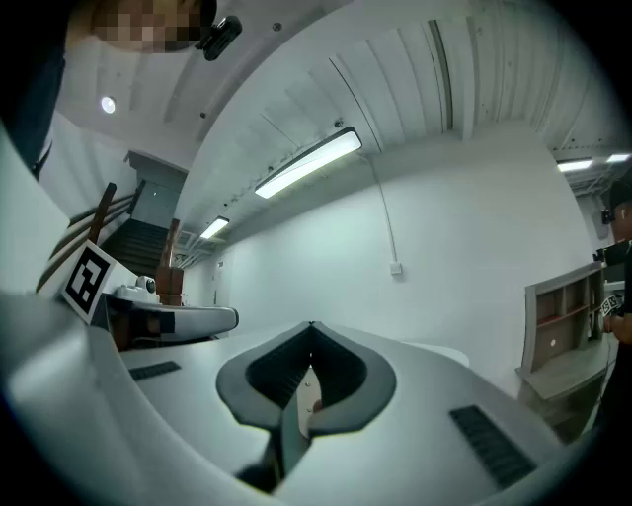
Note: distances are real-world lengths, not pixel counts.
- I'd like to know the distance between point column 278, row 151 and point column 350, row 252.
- 1.31 meters
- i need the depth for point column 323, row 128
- 1.18 meters
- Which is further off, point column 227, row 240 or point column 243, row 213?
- Point column 227, row 240
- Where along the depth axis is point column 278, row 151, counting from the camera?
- 1.42 meters
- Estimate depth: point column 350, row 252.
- 1.40 meters
